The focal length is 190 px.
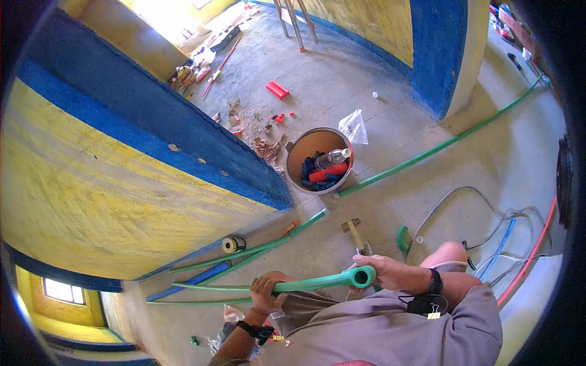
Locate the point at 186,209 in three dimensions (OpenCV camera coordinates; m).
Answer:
(-0.330, 0.094, 0.567)

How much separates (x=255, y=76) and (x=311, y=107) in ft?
2.254

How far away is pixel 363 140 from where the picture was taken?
827 millimetres

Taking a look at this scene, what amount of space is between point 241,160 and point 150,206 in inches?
13.62

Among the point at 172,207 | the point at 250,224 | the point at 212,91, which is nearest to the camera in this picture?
the point at 172,207

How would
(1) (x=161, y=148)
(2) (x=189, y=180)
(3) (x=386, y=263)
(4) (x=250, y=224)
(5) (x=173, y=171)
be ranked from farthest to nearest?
(4) (x=250, y=224) > (2) (x=189, y=180) > (5) (x=173, y=171) > (1) (x=161, y=148) > (3) (x=386, y=263)

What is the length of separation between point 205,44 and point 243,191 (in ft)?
11.849

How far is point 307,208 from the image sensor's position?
2.876 ft

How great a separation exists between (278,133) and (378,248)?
82.2 cm

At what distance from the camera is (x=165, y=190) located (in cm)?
44.5

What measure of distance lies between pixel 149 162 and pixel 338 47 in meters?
1.458

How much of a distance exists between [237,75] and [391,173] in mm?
1561

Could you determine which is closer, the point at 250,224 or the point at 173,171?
the point at 173,171

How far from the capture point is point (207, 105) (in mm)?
1562

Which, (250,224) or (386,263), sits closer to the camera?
(386,263)

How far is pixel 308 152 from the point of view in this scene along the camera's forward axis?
0.894 metres

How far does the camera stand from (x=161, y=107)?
0.348 meters

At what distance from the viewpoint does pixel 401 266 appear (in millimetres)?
272

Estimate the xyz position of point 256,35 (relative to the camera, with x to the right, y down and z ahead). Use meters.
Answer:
(-0.343, -1.770, 1.749)

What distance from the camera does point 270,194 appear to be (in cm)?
71.3

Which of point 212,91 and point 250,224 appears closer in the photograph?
point 250,224

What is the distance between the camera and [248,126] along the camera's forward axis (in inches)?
48.39

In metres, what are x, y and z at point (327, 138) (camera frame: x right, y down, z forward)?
(0.214, -0.214, 0.904)
